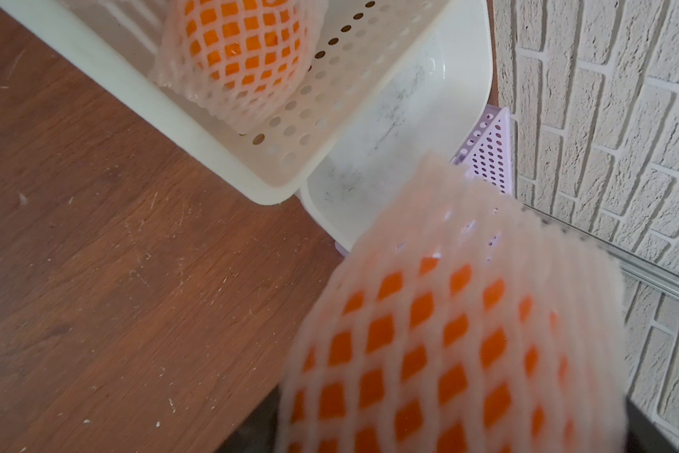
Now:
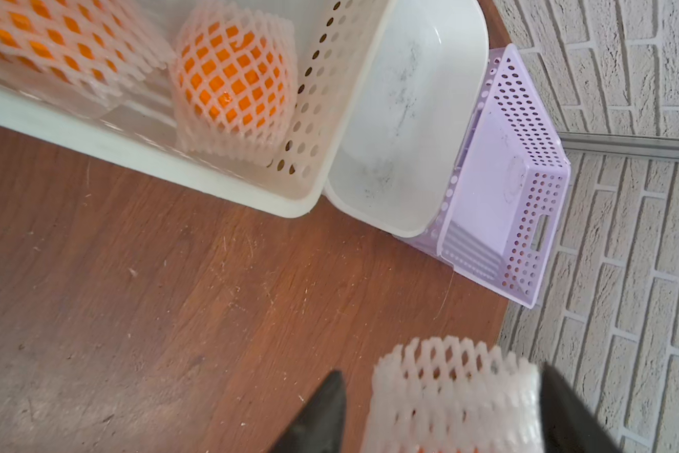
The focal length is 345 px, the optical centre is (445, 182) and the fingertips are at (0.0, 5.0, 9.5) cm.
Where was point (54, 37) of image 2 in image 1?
out of view
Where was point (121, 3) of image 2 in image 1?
out of view
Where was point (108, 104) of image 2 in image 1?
[101, 0]
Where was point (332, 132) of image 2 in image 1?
[333, 128]
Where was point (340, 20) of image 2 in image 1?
[370, 19]
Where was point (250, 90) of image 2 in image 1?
[263, 52]
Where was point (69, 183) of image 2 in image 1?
out of view
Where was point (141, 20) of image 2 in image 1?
out of view
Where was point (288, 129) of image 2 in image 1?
[281, 105]
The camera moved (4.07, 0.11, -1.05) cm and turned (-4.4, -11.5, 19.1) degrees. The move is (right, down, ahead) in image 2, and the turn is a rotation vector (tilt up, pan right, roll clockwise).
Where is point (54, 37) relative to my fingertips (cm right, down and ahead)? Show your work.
Match in image 1: out of view, so can't triangulate
Estimated depth ≈ 14.2 cm
Right of the camera ≈ -16.2 cm
Down from the camera ≈ -5.7 cm
From the fingertips = (right, down, depth) - fingertips = (-16.2, -5.7, 14.2) - (0.0, 5.0, 9.5) = (-16.2, -10.7, 4.7) cm
Would the fingertips close on that exact spot? no
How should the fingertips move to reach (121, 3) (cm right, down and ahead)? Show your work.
Match in image 1: out of view, so can't triangulate
Estimated depth ≈ 16.4 cm
Right of the camera ≈ -15.5 cm
Down from the camera ≈ -8.0 cm
From the fingertips = (right, down, depth) - fingertips = (-15.5, -8.0, 16.4) - (0.0, 5.0, 9.5) = (-15.5, -13.0, 6.9) cm
Would the fingertips close on that exact spot? no
